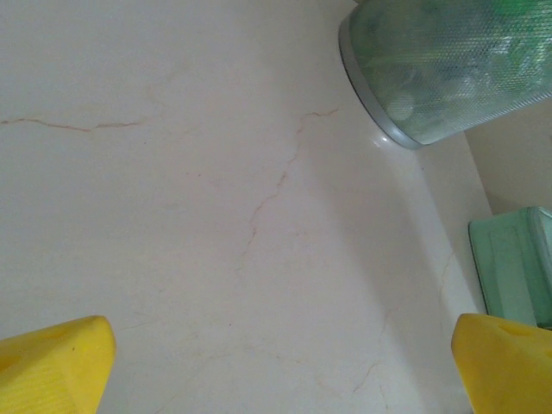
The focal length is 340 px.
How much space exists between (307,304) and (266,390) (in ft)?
0.226

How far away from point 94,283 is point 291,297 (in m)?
0.134

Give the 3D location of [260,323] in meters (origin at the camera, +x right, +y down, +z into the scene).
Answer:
(-0.011, 0.079, 0.229)

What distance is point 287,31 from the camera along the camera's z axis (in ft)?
1.184

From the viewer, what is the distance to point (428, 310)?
370mm

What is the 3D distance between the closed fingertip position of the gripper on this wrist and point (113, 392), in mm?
120

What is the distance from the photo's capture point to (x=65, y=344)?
0.076m

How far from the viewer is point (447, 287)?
0.414 m

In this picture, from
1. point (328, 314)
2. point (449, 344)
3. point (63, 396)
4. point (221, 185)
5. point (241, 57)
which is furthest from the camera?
point (449, 344)

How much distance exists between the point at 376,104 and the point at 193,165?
269 millimetres

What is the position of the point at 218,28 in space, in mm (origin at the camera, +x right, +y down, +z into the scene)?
(-50, -154, 292)

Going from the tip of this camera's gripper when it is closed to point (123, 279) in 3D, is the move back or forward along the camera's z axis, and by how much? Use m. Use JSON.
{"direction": "forward", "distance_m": 0.088}

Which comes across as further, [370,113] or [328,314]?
[370,113]

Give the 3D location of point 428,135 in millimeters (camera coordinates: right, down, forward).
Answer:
(196, -91, 435)

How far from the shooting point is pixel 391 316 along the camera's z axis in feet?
1.063

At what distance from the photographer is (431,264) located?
1.334ft

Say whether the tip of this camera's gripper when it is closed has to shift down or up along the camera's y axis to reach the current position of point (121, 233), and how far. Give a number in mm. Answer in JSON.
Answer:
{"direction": "up", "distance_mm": 20}

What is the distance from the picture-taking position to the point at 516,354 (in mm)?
69

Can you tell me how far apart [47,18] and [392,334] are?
35.7cm

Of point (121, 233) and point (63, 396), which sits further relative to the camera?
point (121, 233)

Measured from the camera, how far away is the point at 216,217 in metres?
0.232

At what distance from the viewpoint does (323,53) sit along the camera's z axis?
39.5 centimetres

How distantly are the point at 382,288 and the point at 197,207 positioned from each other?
7.99 inches

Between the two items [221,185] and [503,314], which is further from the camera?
[503,314]

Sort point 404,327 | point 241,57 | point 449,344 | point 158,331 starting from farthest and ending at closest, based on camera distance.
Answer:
1. point 449,344
2. point 404,327
3. point 241,57
4. point 158,331

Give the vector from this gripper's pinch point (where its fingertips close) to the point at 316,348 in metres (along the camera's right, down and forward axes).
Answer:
(0.028, 0.071, 0.159)

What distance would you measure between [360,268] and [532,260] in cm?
28.1
